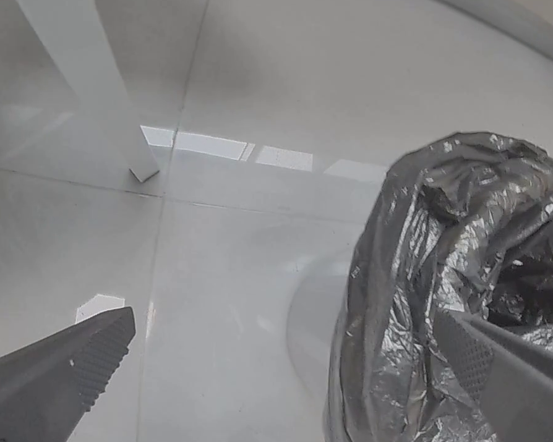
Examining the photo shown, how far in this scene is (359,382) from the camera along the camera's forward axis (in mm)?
120

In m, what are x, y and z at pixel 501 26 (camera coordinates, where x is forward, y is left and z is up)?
(0.539, -0.514, 0.412)

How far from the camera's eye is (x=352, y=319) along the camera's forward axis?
12.9cm

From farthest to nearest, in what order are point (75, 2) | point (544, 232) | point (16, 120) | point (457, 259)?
point (16, 120), point (544, 232), point (457, 259), point (75, 2)

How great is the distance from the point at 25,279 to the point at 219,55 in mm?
347

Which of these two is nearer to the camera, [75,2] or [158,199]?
[75,2]

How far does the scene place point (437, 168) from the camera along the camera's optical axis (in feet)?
0.448

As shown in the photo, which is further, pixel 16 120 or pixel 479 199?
pixel 16 120

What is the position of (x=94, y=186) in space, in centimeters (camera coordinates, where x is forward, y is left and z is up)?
(31.4, 19.5, 3.1)

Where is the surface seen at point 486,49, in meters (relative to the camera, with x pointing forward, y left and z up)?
(0.518, -0.434, 0.332)

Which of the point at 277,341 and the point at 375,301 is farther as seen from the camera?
the point at 277,341

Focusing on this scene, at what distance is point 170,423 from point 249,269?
186 mm

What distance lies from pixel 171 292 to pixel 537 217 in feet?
1.031

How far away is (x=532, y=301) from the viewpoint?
0.213 metres

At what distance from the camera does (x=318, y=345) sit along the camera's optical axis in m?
0.357

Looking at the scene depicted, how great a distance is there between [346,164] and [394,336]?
305 mm

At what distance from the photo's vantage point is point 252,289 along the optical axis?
0.347 meters

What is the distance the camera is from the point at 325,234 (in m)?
0.376

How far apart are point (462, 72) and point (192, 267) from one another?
54.4 cm

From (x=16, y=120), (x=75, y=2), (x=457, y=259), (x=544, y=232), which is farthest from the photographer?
(x=16, y=120)

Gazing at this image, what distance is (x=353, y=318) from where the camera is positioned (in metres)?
0.129

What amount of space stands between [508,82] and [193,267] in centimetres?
66.7

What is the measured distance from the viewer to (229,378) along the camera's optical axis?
329 millimetres
